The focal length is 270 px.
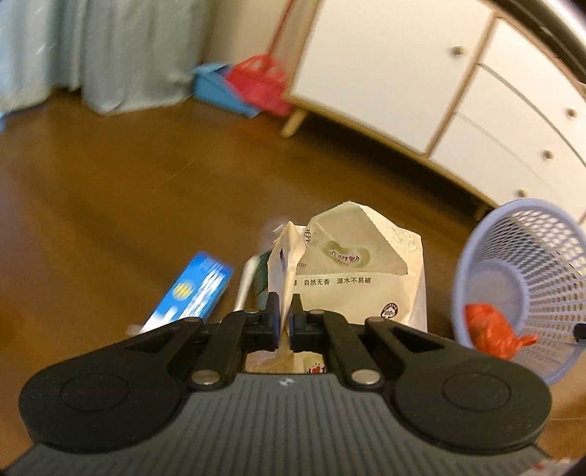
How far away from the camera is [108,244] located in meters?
0.338

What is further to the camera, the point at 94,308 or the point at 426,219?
the point at 426,219

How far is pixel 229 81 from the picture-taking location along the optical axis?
0.814 meters

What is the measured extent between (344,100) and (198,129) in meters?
0.367

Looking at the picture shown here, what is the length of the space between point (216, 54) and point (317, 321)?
1.043 m

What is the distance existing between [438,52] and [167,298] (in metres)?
0.682

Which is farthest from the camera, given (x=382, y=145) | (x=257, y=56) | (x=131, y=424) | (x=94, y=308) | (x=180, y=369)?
(x=382, y=145)

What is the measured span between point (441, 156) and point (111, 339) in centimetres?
75.2

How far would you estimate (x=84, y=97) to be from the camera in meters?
0.602

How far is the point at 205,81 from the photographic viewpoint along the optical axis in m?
0.735

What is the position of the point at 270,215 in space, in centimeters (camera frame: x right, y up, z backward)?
(-2.6, 3.0, -48.2)

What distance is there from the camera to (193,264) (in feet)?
1.042

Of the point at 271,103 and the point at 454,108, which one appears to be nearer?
the point at 454,108

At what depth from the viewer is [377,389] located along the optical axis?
0.183 ft

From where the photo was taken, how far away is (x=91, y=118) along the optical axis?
558 millimetres

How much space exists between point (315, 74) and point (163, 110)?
0.432 m

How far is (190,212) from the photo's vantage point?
0.430 metres

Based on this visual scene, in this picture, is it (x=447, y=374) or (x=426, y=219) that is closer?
(x=447, y=374)

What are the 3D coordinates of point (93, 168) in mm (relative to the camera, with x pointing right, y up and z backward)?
(-377, 125, -434)

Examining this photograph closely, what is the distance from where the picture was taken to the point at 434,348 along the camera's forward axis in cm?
7.1

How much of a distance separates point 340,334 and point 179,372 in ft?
0.170

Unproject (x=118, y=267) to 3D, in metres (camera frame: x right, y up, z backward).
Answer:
(-0.226, -0.047, -0.320)

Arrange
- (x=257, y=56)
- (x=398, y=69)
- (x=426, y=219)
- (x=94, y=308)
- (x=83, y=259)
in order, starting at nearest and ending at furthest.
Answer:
(x=94, y=308) → (x=83, y=259) → (x=398, y=69) → (x=426, y=219) → (x=257, y=56)
